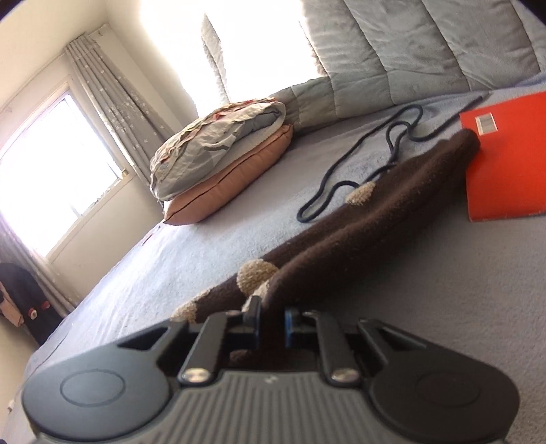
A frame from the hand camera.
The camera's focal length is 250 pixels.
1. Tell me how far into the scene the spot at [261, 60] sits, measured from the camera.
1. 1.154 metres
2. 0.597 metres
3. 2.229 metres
2
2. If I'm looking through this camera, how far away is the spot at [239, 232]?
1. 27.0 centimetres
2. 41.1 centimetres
2
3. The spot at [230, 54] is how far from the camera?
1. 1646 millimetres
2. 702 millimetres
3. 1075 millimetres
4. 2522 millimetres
2
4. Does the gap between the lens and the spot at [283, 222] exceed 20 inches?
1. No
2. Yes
1
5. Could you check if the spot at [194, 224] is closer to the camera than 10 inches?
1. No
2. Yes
1
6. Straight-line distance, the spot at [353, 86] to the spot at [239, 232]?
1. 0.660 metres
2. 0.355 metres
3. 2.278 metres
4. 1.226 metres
2
